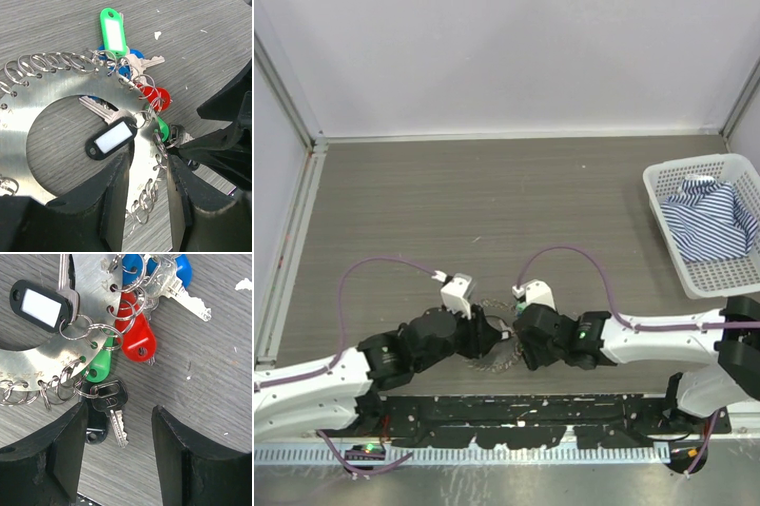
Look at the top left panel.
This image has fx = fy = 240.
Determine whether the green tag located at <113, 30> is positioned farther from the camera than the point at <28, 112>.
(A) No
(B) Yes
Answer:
(B)
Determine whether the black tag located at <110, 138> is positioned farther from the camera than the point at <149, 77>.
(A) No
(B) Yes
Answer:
(A)
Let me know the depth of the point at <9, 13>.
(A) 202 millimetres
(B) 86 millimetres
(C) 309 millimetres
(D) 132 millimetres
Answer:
(A)
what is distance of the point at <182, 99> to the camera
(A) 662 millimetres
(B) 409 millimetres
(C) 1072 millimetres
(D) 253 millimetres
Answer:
(D)
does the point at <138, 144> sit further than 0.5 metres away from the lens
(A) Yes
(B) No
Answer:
(B)
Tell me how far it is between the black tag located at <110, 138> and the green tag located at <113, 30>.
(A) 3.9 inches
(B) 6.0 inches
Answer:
(A)
